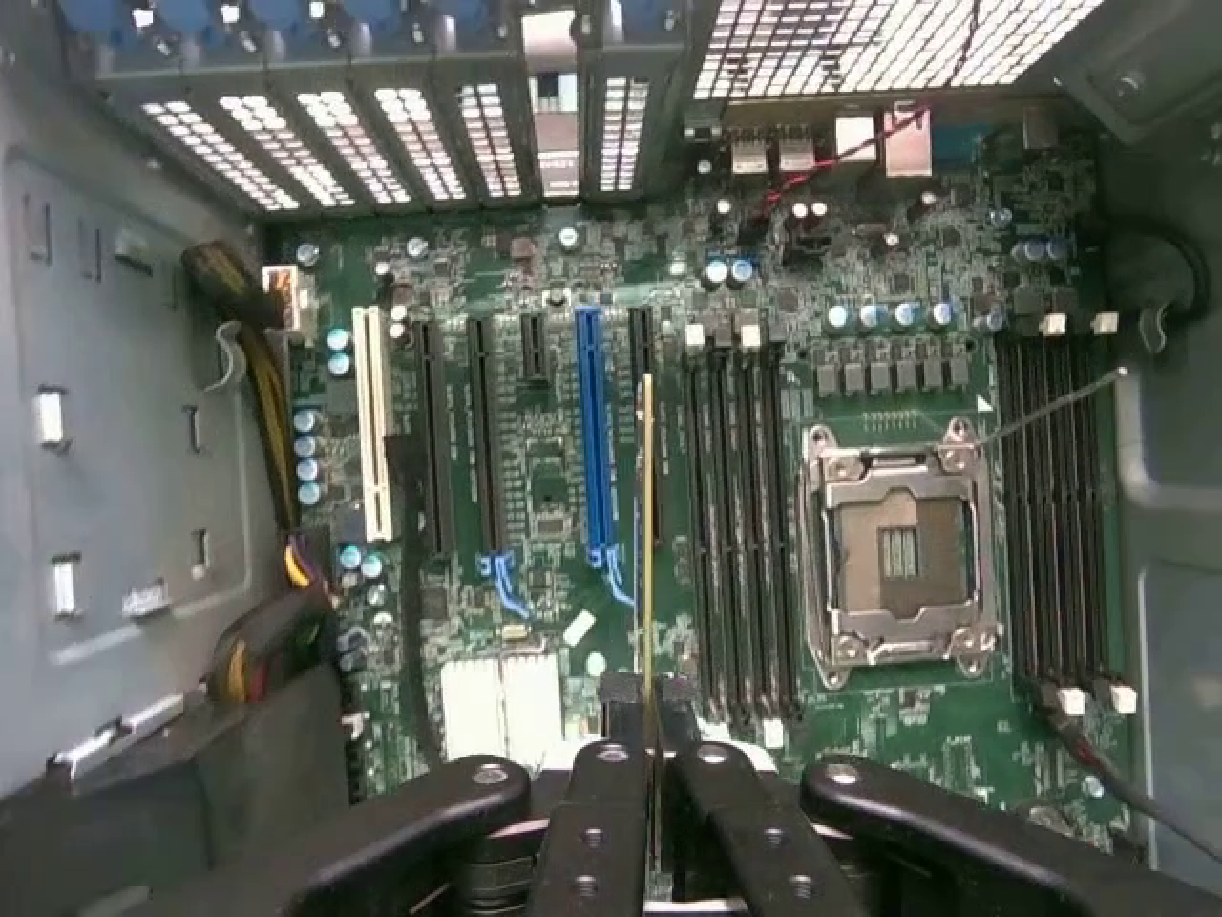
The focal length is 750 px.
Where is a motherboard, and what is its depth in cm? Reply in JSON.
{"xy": [837, 339], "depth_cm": 29.5}
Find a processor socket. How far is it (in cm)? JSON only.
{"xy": [892, 516], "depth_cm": 29.4}
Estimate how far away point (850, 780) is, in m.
0.100
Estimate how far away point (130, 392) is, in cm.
20.0
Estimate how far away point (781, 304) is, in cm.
29.5
